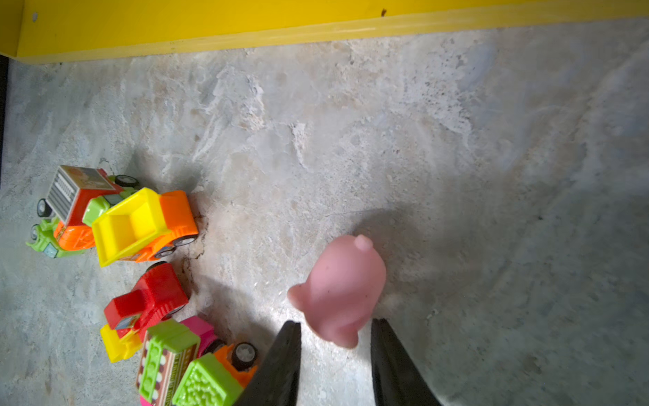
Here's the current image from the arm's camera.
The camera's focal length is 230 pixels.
### Would you say the surface at x=251, y=207 is behind the sixth pig at x=343, y=288, depth-wise, from the camera's view?
A. Yes B. No
A

### Would you say the surface at x=305, y=256 is behind the surface at x=552, y=124, depth-wise, from the camera's view?
A. No B. Yes
B

### The surface at x=575, y=46 is how far from the camera?
A. 5.3 inches B. 3.3 inches
B

### I want to know how far the surface at x=435, y=42 is from the camera.
A. 2.2 inches B. 1.2 inches C. 4.0 inches D. 7.3 inches
C

